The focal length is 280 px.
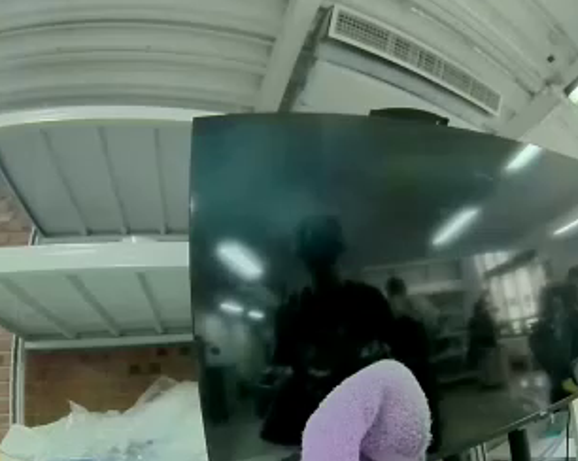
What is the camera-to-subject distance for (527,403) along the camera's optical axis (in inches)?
14.63

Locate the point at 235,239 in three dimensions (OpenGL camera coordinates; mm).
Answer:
(-88, -12, -478)

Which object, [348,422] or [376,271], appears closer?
[348,422]

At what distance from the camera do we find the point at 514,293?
48.3cm

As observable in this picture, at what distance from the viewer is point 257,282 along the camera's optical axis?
44.6 centimetres

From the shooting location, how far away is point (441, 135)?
0.667 m

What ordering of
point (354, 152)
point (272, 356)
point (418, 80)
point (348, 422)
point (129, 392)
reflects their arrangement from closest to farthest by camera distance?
point (348, 422) → point (272, 356) → point (354, 152) → point (129, 392) → point (418, 80)

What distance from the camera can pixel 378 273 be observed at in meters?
0.472

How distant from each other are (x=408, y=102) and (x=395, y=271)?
1.573 metres

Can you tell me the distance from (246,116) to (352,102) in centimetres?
123.9

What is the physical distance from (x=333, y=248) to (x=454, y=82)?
1745 mm

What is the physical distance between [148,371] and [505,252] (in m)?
1.178

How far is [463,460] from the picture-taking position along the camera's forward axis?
0.399m

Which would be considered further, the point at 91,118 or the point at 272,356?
the point at 91,118

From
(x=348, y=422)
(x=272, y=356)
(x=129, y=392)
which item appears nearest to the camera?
(x=348, y=422)

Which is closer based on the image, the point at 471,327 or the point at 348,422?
the point at 348,422

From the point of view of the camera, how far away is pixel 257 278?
449mm

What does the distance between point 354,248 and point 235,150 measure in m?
0.294

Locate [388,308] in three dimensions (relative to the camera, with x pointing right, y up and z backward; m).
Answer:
(0.164, -0.125, -0.443)

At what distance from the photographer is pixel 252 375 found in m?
0.377

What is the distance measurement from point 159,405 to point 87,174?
2.394 ft

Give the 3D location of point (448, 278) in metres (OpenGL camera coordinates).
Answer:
(0.297, -0.078, -0.481)

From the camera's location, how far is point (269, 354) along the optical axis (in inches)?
15.51
